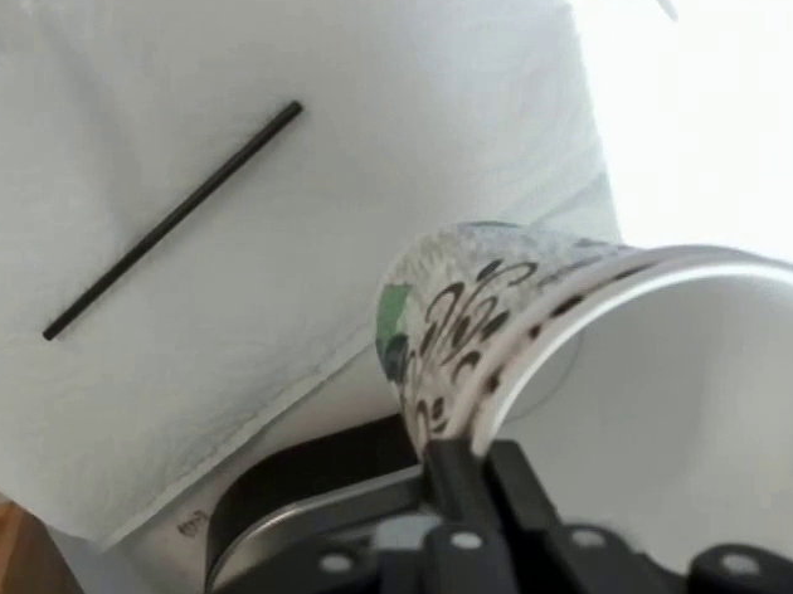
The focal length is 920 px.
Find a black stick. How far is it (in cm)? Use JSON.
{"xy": [292, 110], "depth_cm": 28.5}
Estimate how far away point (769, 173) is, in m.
0.305
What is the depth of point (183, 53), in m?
0.275
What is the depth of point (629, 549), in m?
0.127
